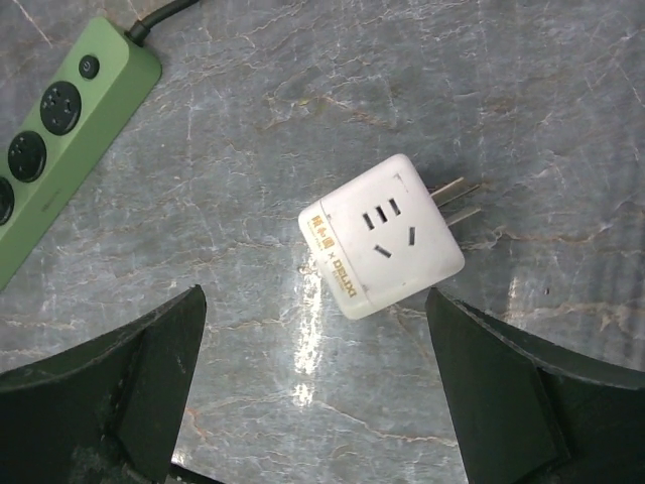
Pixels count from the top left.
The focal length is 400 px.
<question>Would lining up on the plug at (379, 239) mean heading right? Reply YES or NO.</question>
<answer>YES</answer>
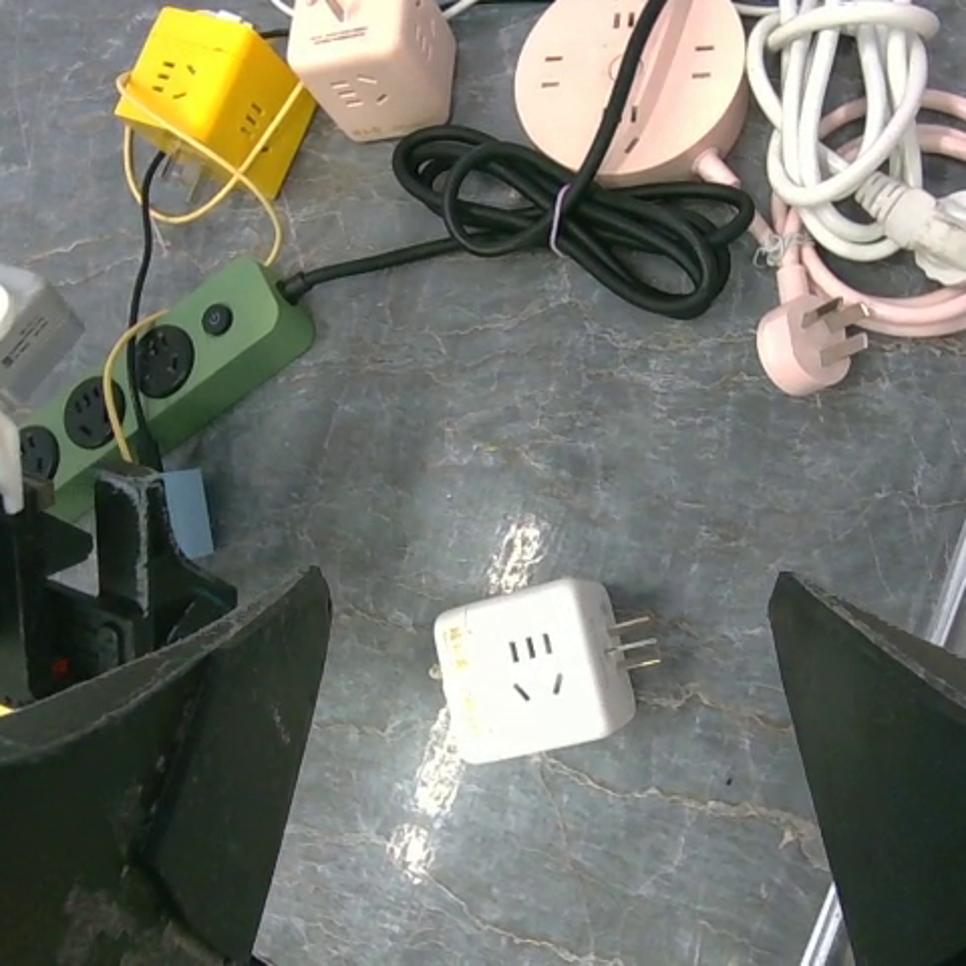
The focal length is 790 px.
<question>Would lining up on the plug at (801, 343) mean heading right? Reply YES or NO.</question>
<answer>YES</answer>
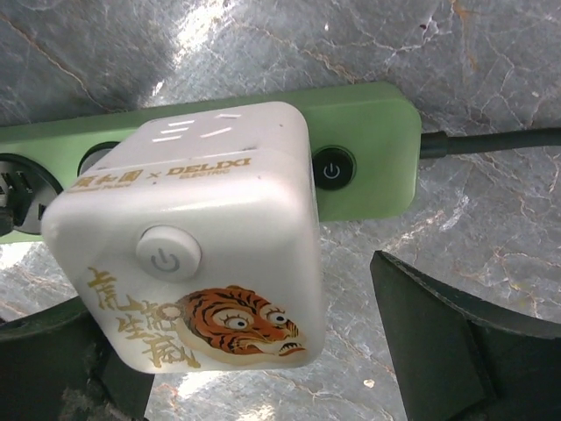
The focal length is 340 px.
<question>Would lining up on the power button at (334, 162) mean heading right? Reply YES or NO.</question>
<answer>YES</answer>
